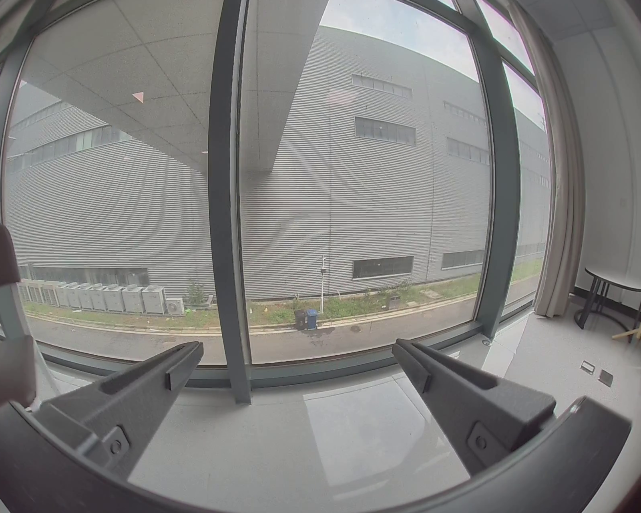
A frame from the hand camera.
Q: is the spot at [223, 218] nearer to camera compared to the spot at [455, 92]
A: yes
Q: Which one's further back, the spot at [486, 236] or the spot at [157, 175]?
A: the spot at [486, 236]
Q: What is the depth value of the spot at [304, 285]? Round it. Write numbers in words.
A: thirty-one inches
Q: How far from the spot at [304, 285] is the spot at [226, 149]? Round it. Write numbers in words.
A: twenty-one inches
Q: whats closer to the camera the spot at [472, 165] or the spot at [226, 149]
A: the spot at [226, 149]
